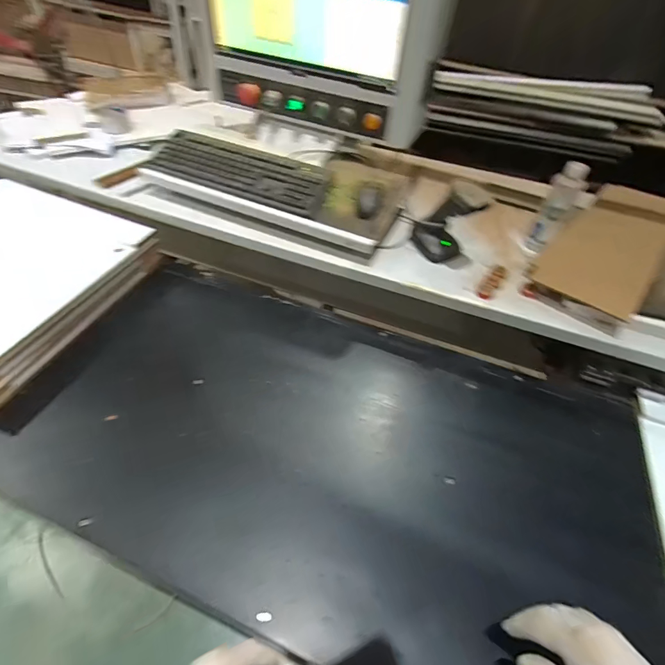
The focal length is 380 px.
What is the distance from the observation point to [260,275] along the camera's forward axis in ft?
4.354

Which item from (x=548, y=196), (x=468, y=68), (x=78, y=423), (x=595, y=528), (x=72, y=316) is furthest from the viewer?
(x=468, y=68)

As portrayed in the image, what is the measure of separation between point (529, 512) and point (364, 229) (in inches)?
23.49

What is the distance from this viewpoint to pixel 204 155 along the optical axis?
920 mm

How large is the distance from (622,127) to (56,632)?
9.611 feet

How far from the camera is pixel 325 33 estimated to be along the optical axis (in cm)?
78.5

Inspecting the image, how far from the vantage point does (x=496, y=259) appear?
875 mm

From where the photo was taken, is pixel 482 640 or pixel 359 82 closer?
pixel 482 640

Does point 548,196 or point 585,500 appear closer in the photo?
point 585,500

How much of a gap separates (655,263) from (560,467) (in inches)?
20.44

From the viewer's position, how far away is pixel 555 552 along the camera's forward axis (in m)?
0.577

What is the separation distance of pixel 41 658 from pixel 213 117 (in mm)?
1803

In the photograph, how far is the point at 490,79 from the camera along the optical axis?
2.120m

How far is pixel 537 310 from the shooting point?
75.2 centimetres

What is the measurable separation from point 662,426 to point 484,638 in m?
0.555

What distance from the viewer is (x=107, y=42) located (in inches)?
73.38

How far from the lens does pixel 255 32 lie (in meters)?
0.826

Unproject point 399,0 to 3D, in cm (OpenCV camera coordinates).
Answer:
(12.3, -61.1, 69.1)

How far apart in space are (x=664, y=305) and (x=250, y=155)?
0.998 metres

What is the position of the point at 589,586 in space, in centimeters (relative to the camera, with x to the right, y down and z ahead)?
(37.2, 36.9, 54.5)

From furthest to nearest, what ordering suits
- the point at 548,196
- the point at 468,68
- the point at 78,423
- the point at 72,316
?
the point at 468,68, the point at 548,196, the point at 72,316, the point at 78,423

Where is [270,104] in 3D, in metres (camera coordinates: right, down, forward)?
(-0.150, -0.547, 0.899)

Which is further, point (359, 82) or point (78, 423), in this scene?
point (359, 82)
